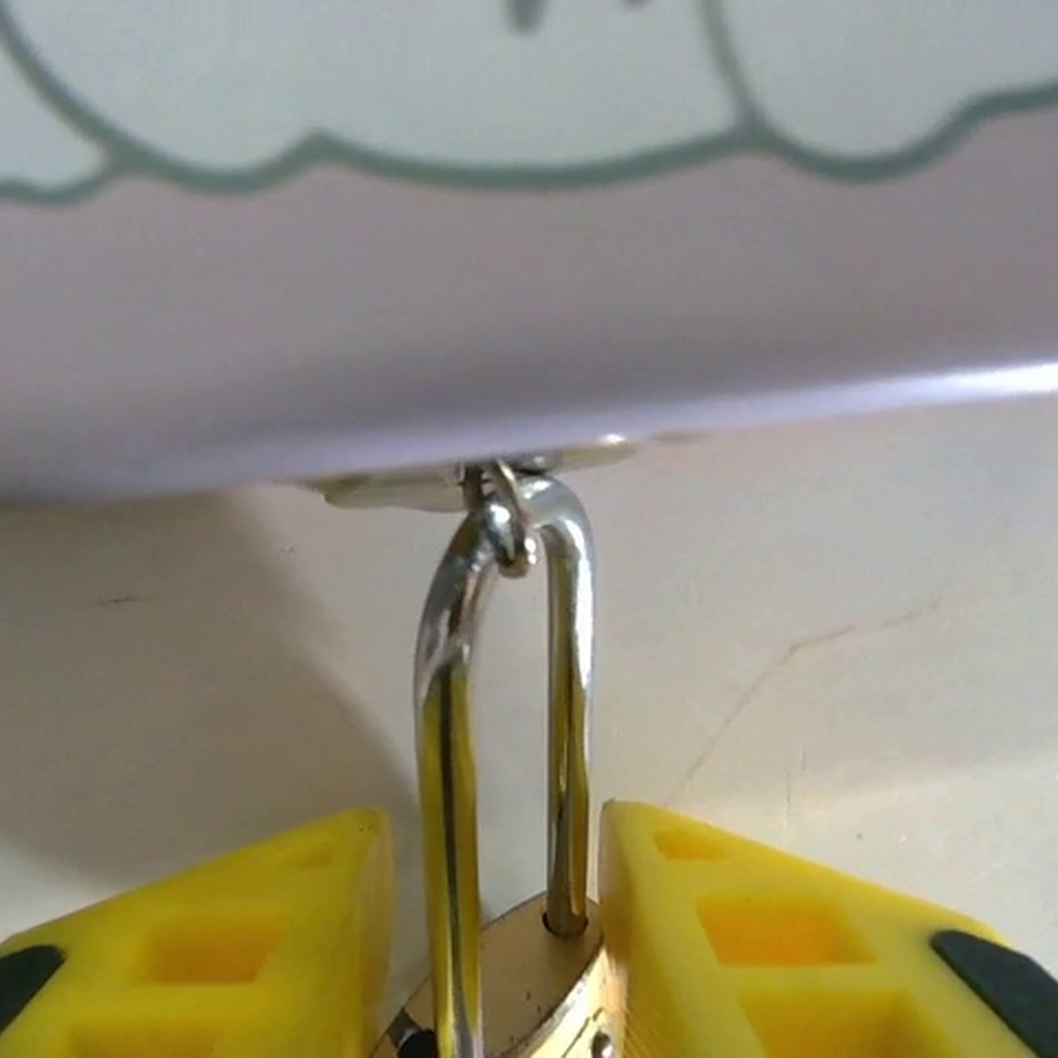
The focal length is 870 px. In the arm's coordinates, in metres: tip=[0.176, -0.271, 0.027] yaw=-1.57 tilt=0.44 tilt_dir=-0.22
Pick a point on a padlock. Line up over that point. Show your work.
Padlock: pixel (523, 990)
Spot straight below the gripper: (482, 809)
Error right in the image ≈ 0.003 m
Error up in the image ≈ -0.017 m
Image right, in the arm's axes = (cos(yaw), sin(yaw)) = (cos(-1.57), sin(-1.57)) = (0.001, -1.000)
Image up, in the arm's axes = (-sin(yaw), cos(yaw)) = (1.000, 0.001)
Move = error right · image right + error up · image up = 0.003 · (0.001, -1.000) + (-0.017) · (1.000, 0.001) = (-0.017, -0.003) m
New position = tip + move = (0.176, -0.271) + (-0.017, -0.003) = (0.159, -0.274) m
Length of the move = √((-0.017)² + (-0.003)²) = 0.017 m
Lined up before the move (within 0.02 m)? 0.017 < 0.02, so yes
